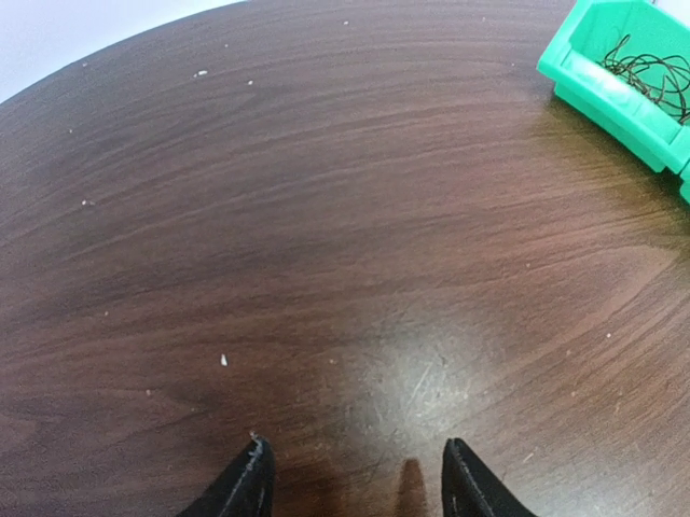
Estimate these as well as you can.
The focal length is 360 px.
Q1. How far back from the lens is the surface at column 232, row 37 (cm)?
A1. 28.2 centimeters

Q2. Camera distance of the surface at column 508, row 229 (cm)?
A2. 16.8 centimeters

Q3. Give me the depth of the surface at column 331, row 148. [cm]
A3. 19.7 centimeters

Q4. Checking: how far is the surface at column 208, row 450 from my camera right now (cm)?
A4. 12.2 centimeters

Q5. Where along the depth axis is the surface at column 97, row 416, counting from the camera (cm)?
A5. 12.7 centimeters

